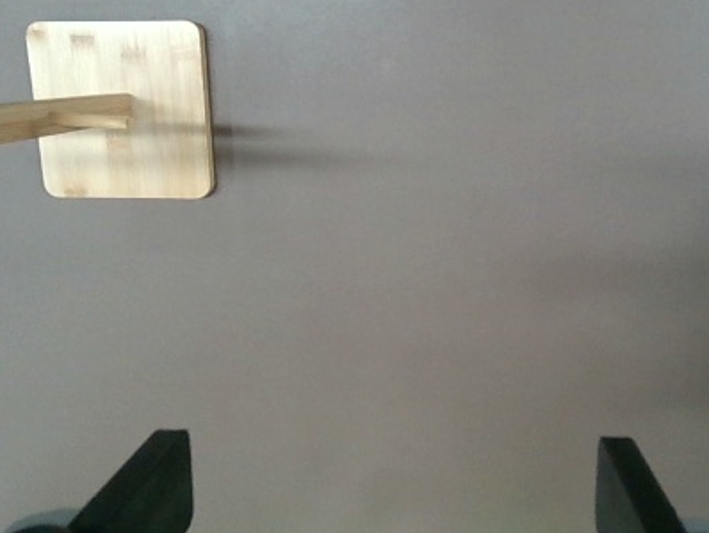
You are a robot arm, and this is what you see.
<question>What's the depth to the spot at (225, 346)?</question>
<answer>71.0 centimetres</answer>
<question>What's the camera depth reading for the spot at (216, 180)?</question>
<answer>66.1 centimetres</answer>
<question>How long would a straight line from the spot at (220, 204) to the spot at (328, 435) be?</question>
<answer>25.7 centimetres</answer>
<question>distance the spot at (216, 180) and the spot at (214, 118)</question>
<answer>5.8 centimetres</answer>
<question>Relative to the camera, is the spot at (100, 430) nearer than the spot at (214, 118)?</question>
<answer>no</answer>
